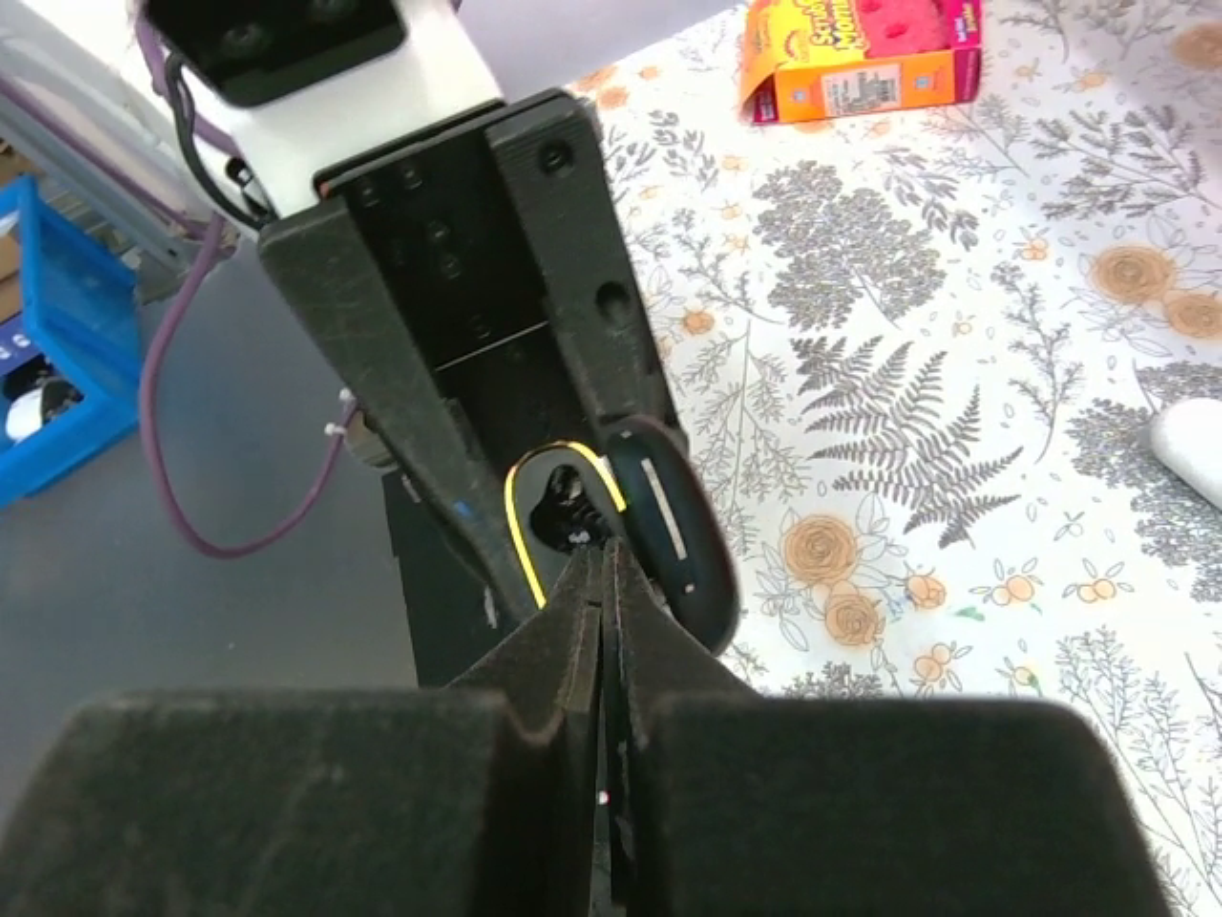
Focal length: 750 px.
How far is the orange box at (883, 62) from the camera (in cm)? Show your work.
Physical size ≈ 16.1 cm
Edges: (743, 62), (980, 62)
Size in the image = 980 - 743 = 237 px
Distance from the camera = focal length * physical size / size in the image = 750 * 16.1 / 237 = 50.9 cm
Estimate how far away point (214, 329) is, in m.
0.651
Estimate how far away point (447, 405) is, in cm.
16.7
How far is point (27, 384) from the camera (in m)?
0.653
